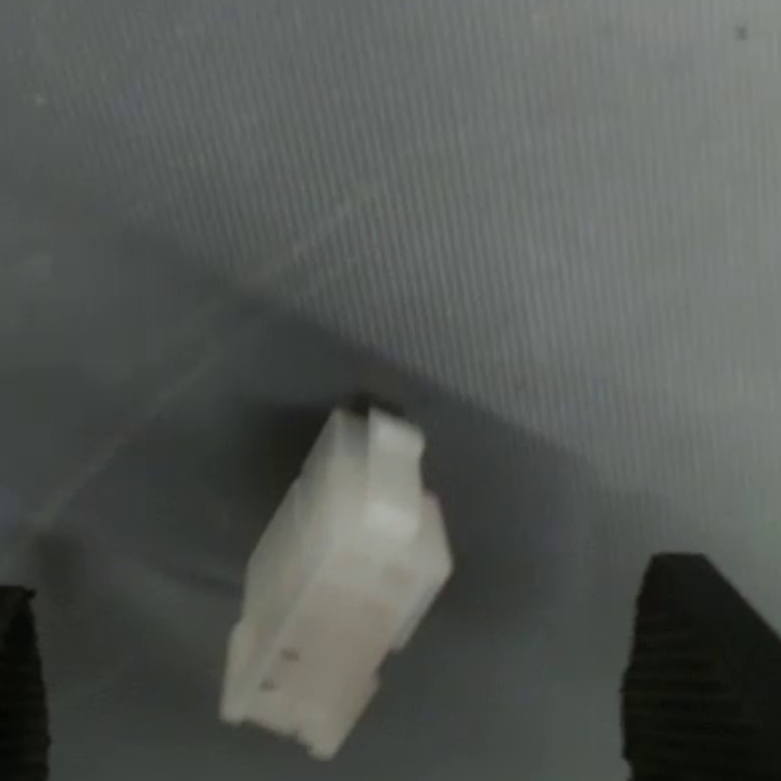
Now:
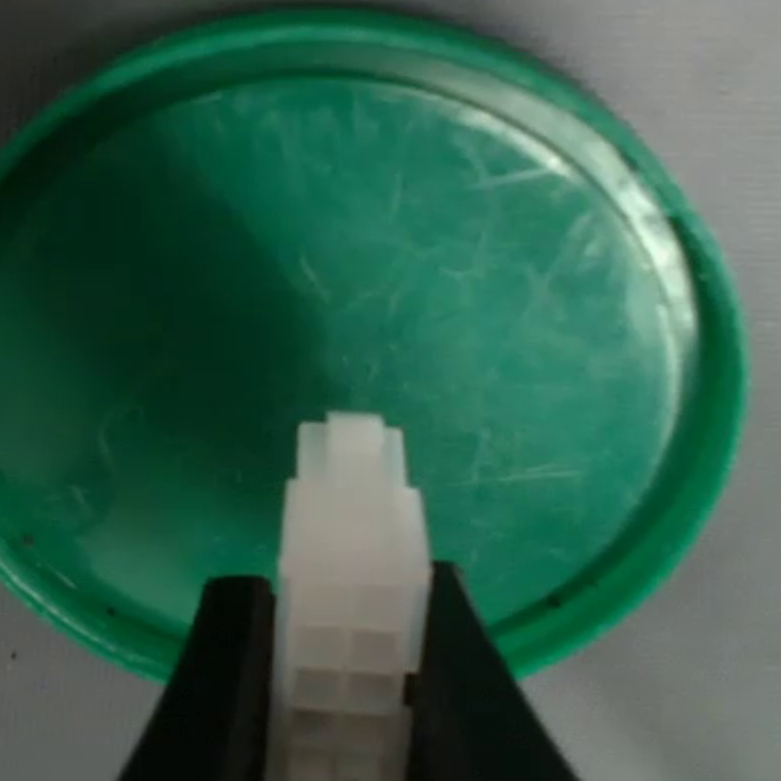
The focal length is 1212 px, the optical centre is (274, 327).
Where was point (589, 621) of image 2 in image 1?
out of view
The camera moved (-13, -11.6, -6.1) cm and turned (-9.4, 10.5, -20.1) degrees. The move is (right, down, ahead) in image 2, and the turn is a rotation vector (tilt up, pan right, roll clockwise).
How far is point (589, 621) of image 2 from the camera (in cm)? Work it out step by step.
Same point in image 1: out of view, so can't triangulate
Depth ≈ 14.4 cm
